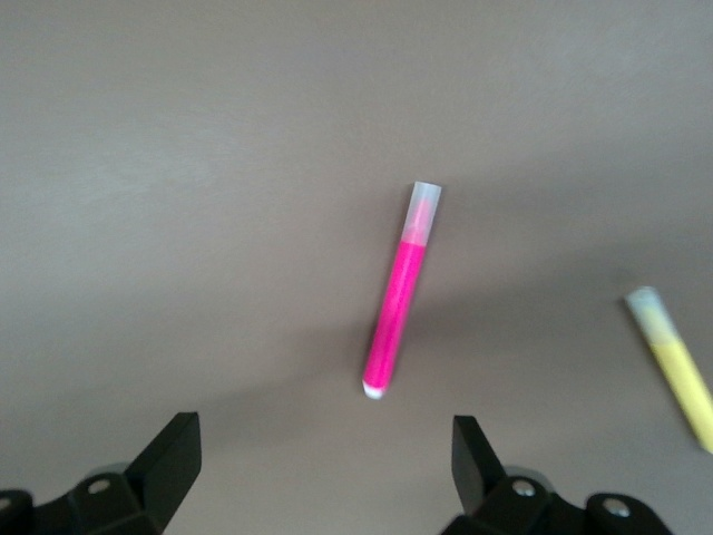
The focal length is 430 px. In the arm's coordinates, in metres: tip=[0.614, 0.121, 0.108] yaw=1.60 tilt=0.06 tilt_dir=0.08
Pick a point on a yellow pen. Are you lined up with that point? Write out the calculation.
Yellow pen: at (670, 350)
Going straight down, the gripper lands at: (339, 333)
Offset right in the image ≈ 0.207 m
Offset up in the image ≈ -0.012 m
Image right, in the arm's axes = (cos(yaw), sin(yaw)) = (cos(1.60), sin(1.60)) = (-0.029, 1.000)
Image up, in the arm's axes = (-sin(yaw), cos(yaw)) = (-1.000, -0.029)
Move = offset right * image right + offset up * image up = 0.207 * (-0.029, 1.000) + (-0.012) * (-1.000, -0.029) = (0.006, 0.207) m
New position = tip + move = (0.614, 0.121) + (0.006, 0.207) = (0.620, 0.328) m
Length of the move = sqrt(0.006^2 + 0.207^2) = 0.207 m
Lined up (within 0.02 m)? 0.207 >= 0.02, so no
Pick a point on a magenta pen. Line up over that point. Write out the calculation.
Magenta pen: at (425, 197)
Going straight down, the gripper lands at: (339, 333)
Offset right in the image ≈ 0.052 m
Offset up in the image ≈ 0.084 m
Image right, in the arm's axes = (cos(yaw), sin(yaw)) = (cos(1.60), sin(1.60)) = (-0.029, 1.000)
Image up, in the arm's axes = (-sin(yaw), cos(yaw)) = (-1.000, -0.029)
Move = offset right * image right + offset up * image up = 0.052 * (-0.029, 1.000) + 0.084 * (-1.000, -0.029) = (-0.086, 0.050) m
New position = tip + move = (0.614, 0.121) + (-0.086, 0.050) = (0.528, 0.171) m
Length of the move = sqrt((-0.086)^2 + 0.050^2) = 0.099 m
Lined up before the move (within 0.02 m)? 0.099 >= 0.02, so no
